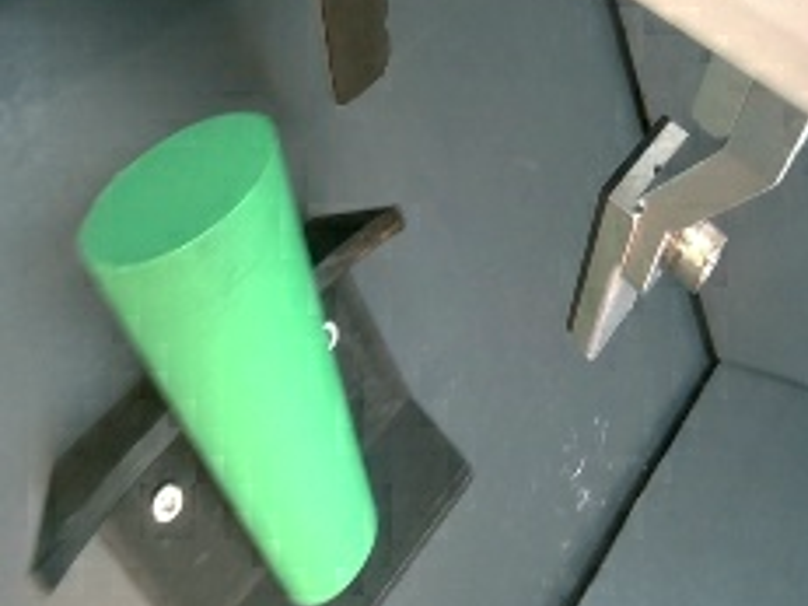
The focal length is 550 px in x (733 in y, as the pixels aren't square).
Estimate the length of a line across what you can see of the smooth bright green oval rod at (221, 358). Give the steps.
True span ≈ 13.4 cm
Opposite edges: (164, 142), (281, 582)
Span in pixels = √((281 - 164)² + (582 - 142)²) = 455 px
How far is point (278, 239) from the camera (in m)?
0.12
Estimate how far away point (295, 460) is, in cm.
15.7
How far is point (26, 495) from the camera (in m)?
0.19
